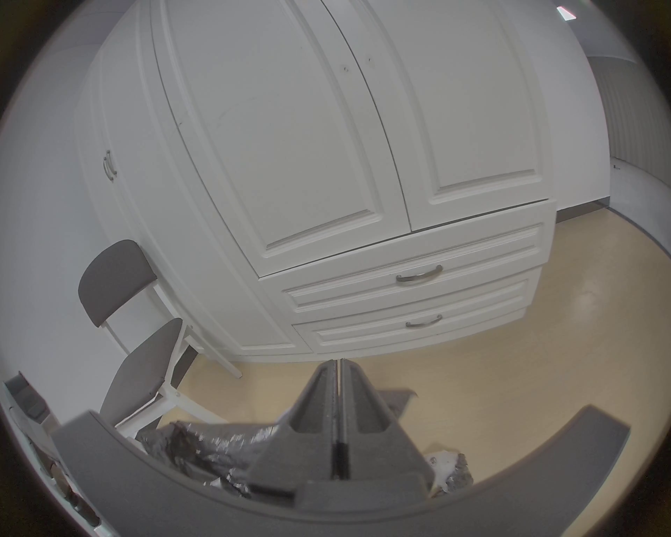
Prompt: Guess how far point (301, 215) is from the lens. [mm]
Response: 367 millimeters.

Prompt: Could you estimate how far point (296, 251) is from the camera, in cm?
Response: 41.6 centimeters.

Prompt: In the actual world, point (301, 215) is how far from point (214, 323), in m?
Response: 0.611 meters.

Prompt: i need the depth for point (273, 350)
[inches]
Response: 26.7 inches.

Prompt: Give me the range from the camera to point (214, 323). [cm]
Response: 64.3 centimeters.

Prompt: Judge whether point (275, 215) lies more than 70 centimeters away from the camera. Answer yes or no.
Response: No.

